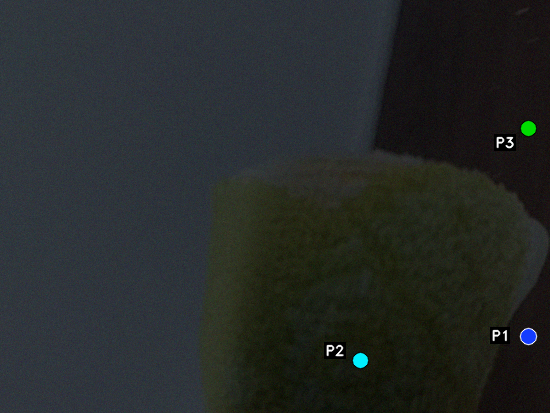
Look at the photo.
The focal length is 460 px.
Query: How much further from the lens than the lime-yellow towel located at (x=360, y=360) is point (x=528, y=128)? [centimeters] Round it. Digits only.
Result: 21
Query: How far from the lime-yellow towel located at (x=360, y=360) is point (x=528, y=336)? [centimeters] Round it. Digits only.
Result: 23
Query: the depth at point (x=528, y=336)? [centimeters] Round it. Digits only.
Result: 24
